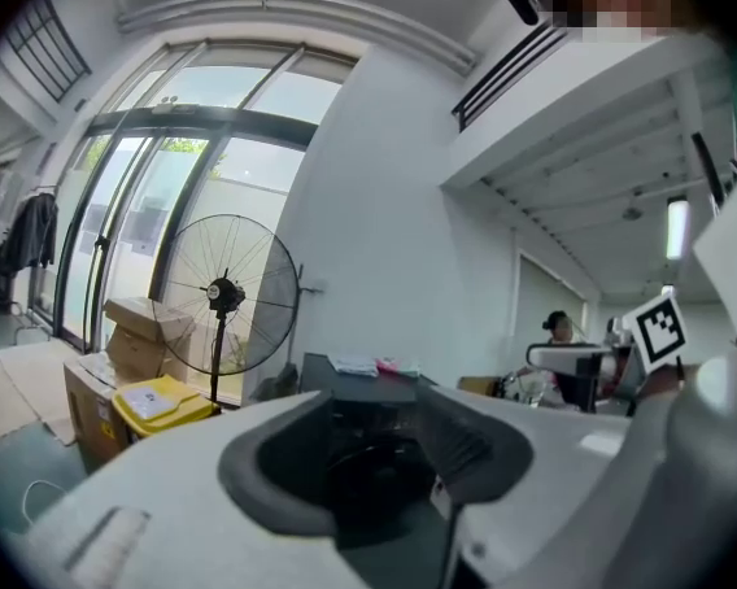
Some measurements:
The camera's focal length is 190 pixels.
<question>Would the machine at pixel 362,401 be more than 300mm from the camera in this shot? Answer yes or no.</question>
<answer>yes</answer>
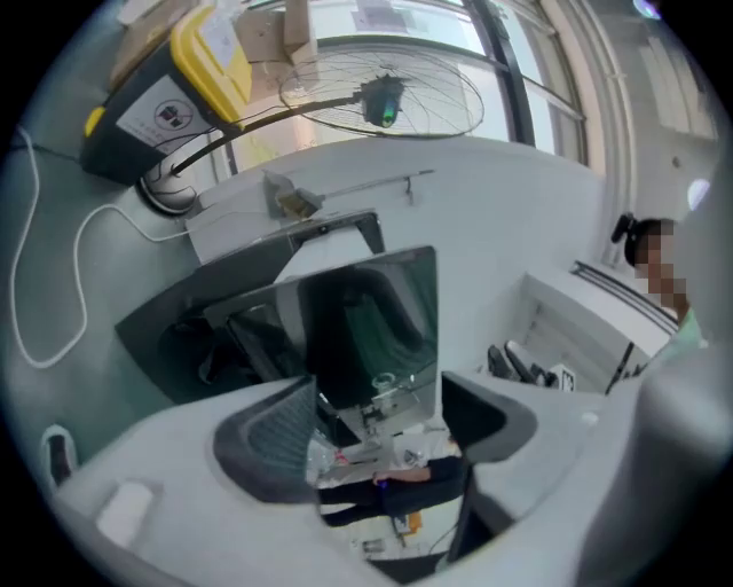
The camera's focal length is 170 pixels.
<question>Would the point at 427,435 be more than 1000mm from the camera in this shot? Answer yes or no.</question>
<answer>yes</answer>
